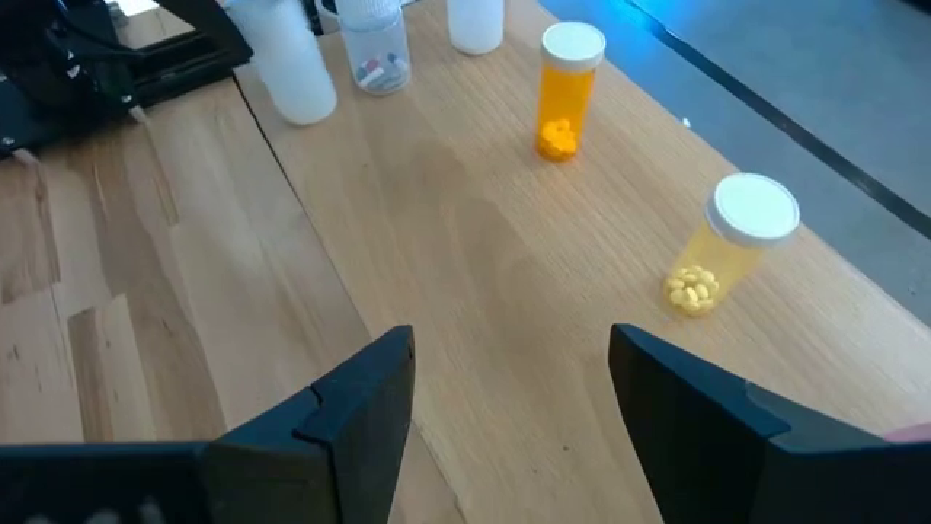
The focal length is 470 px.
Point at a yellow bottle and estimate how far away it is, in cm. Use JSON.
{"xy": [751, 208], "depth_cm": 14.8}
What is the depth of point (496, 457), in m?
0.170
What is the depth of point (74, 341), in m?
0.356
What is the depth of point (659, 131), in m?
0.250
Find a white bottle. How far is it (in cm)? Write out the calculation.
Position in the image: (476, 38)
Opposite edges: (450, 27), (504, 27)
Apparent size = 504 - 450 = 54 px
Physical size ≈ 3.2 cm
Depth = focal length · physical size / apparent size = 470 · 3.2 / 54 = 27.9 cm
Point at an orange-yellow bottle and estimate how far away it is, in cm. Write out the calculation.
Position in the image: (573, 41)
Opposite edges: (540, 90), (591, 92)
Apparent size = √((591 - 540)² + (92 - 90)²) = 51 px
Physical size ≈ 2.3 cm
Depth = focal length · physical size / apparent size = 470 · 2.3 / 51 = 21.2 cm
